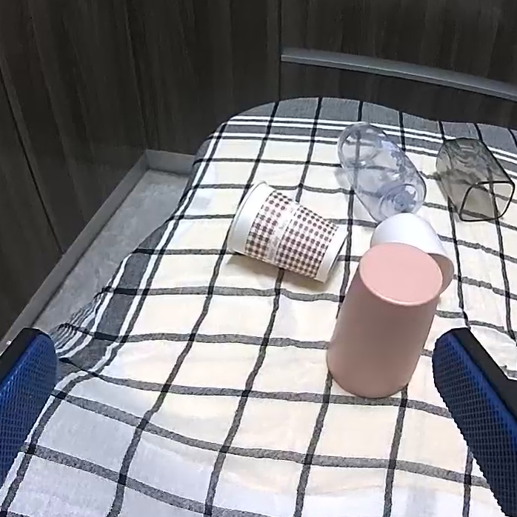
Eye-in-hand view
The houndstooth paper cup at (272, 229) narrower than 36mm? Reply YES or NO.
NO
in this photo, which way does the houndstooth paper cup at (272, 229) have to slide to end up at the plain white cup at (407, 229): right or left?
right
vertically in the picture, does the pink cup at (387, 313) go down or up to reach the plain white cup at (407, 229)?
up
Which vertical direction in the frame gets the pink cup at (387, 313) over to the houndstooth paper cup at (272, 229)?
up
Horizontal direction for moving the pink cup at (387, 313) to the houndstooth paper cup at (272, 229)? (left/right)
left
